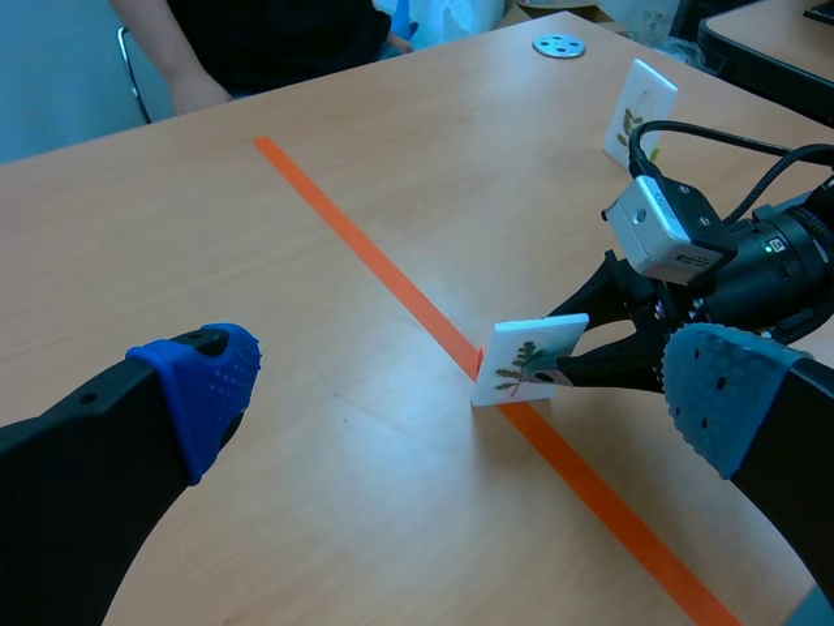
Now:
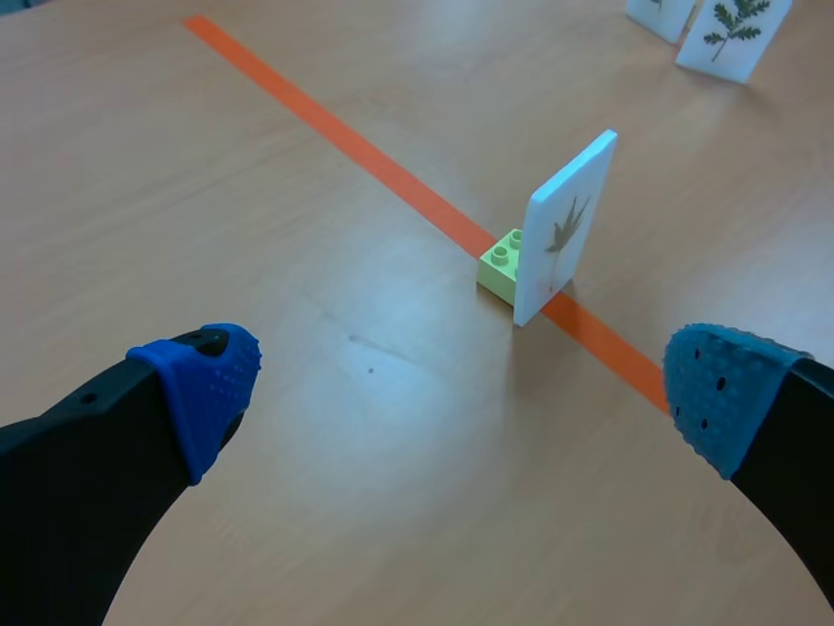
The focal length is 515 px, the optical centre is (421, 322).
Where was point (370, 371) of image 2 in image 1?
[345, 420]
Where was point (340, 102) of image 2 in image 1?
[360, 212]
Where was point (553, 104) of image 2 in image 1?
[527, 225]
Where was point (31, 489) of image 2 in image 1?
on the gripper
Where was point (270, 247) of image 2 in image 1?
[289, 321]
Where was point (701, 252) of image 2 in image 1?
hidden
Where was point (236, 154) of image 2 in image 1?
[276, 248]
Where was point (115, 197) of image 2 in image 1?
[185, 274]
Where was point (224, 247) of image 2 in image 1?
[256, 318]
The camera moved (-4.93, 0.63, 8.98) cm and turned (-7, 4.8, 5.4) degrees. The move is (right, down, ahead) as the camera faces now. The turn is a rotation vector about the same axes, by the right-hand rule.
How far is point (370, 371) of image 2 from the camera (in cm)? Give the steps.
Match in image 1: (345, 420)
Lens distortion: small
With the camera's turn undone = (345, 420) rotated by (7, -4.8, -5.4) degrees = (309, 366)
Disparity in x = 309 − 370 = -61 px
Pixels from centre = 309 − 421 = -112 px
Depth = (focal length × move right − pixels from centre × move ahead) / disparity = (515 × (-4.93) − (-112) × 8.98) / (-61) = (-2538.95 − (-1005.76)) / (-61) = -1533.19 / (-61) = 25.1 cm
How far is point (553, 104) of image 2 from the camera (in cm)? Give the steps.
Match in image 1: (527, 225)
Lens distortion: small
With the camera's turn undone = (527, 225) rotated by (7, -4.8, -5.4) degrees = (473, 152)
Disparity in x = 473 − 553 = -80 px
Pixels from centre = 473 − 421 = 52 px
Depth = (focal length × move right − pixels from centre × move ahead) / disparity = (515 × (-4.93) − 52 × 8.98) / (-80) = (-2538.95 − 466.96) / (-80) = -3005.91 / (-80) = 37.6 cm
